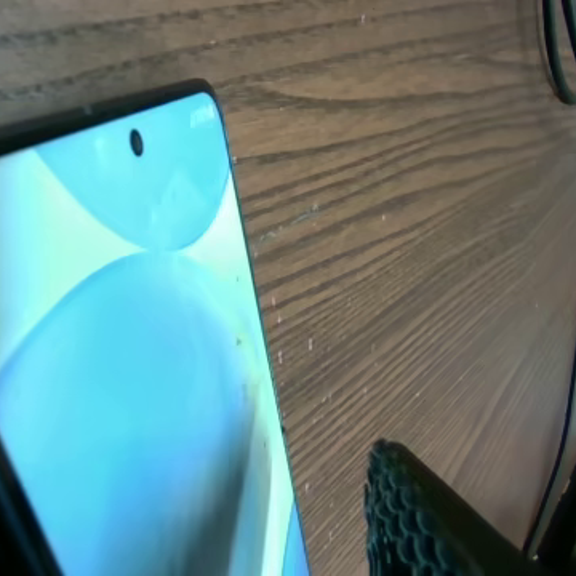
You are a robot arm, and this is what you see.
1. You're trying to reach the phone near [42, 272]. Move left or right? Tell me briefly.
To center on the phone near [42, 272], the arm must translate left.
